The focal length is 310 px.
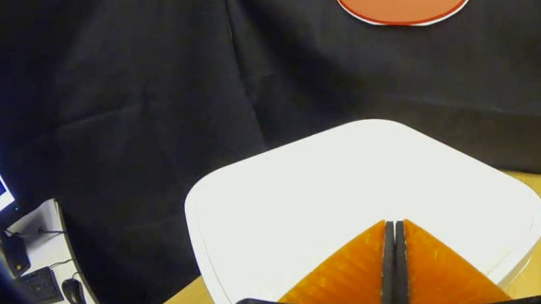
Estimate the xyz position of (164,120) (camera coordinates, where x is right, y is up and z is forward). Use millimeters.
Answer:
(-269, 73, 721)

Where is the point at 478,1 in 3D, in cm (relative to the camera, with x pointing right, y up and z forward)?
(30.5, 26.8, 33.0)

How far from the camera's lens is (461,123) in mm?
464

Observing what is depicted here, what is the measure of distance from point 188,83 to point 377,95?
43.9 cm

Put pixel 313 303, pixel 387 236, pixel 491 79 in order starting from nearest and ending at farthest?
pixel 313 303 → pixel 387 236 → pixel 491 79

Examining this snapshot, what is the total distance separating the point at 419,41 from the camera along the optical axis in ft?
1.43

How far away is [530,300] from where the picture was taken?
0.06m

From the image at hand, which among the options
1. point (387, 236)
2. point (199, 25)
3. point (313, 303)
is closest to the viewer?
point (313, 303)

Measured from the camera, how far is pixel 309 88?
0.67 meters

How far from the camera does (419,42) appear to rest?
1.437 ft

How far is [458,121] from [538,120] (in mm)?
152

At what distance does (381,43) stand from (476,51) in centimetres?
17.6

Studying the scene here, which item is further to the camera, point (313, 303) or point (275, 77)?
point (275, 77)

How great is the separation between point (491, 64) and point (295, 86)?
436mm

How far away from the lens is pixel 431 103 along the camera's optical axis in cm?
48.4

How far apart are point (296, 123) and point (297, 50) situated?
0.21m

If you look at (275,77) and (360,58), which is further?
(275,77)

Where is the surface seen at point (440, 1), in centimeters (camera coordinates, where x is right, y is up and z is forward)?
(25.9, 28.0, 37.4)

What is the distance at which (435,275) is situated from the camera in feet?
0.31

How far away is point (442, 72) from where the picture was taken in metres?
0.44

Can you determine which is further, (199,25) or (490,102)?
(199,25)

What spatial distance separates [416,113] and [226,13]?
1.695ft

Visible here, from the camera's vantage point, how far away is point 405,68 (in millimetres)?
481
